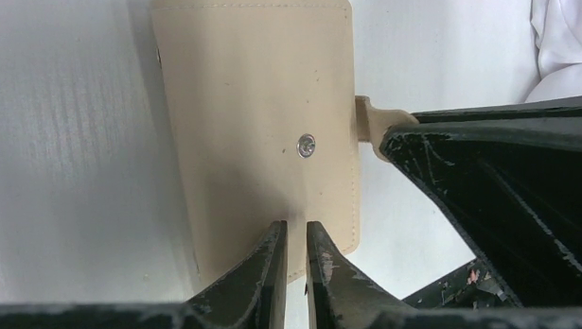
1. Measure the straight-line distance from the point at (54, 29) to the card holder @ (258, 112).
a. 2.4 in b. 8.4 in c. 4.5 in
a
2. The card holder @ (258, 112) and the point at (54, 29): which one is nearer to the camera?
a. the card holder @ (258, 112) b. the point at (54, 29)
b
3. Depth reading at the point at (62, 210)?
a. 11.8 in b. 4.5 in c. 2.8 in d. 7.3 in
b
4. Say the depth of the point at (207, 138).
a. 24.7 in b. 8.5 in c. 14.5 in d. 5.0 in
d
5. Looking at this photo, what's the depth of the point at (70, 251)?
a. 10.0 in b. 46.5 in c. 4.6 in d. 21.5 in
c
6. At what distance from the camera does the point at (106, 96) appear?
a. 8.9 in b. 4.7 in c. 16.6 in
b
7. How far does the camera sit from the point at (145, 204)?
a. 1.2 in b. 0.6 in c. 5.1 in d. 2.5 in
c
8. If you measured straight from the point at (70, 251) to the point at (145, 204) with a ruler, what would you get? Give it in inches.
1.0 in
